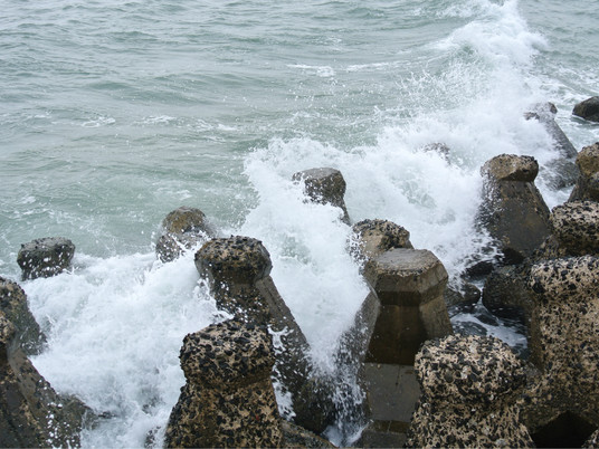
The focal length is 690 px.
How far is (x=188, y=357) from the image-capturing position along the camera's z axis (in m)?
2.45

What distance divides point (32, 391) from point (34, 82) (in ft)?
37.4

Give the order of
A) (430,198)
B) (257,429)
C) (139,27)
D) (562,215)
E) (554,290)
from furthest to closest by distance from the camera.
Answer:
(139,27), (430,198), (562,215), (554,290), (257,429)

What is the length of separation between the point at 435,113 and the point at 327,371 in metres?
8.03

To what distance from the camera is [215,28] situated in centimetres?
1830

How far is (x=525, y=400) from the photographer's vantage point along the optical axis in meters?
3.41

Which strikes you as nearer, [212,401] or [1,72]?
[212,401]

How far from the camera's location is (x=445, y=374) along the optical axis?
7.58 feet

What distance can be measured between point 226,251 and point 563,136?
24.7ft

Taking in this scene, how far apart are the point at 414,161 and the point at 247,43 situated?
9.78 meters

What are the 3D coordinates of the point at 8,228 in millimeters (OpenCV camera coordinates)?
(-3231, 43, 7617)

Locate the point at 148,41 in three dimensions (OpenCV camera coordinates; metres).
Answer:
(-3.71, -4.48, 16.83)

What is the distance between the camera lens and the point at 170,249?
5.09 m

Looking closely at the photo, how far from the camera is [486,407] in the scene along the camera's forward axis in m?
2.26

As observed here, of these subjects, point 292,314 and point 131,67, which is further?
point 131,67

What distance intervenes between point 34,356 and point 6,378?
1.10m

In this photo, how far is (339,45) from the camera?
57.0ft

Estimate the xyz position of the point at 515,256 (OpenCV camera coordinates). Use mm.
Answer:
(1783, 263, 5660)

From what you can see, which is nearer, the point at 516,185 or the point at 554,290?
the point at 554,290

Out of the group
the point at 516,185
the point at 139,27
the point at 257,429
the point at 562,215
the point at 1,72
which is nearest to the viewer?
the point at 257,429

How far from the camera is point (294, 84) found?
525 inches

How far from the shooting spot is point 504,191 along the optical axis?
5.77 metres

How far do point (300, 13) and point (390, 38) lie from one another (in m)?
3.68
